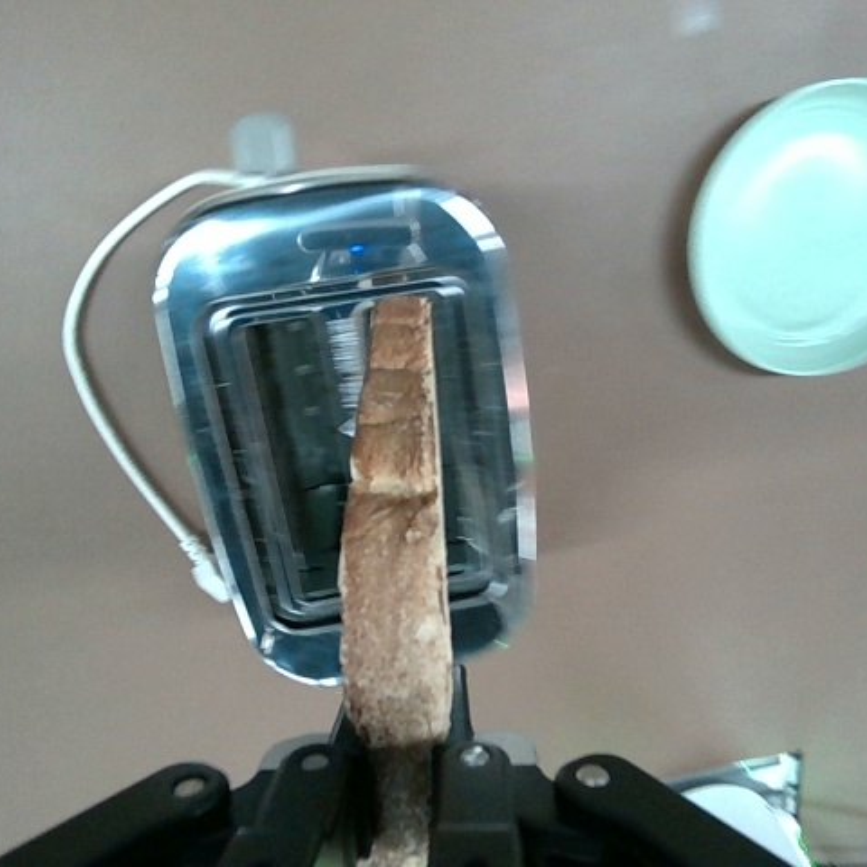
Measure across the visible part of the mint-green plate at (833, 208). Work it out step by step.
True span ~ 19.8 cm
Opposite edges: (829, 82), (829, 372)
Span in the image = 372 - 82 = 290 px
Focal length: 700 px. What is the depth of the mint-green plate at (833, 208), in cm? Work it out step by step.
Depth = focal length * true span / span in the image = 700 * 19.8 / 290 = 47.8 cm
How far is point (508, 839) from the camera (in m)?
0.09
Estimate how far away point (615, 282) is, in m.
0.49
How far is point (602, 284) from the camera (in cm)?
49.3
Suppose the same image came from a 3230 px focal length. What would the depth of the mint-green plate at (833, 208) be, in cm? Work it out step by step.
Depth = focal length * true span / span in the image = 3230 * 19.8 / 290 = 220.5 cm
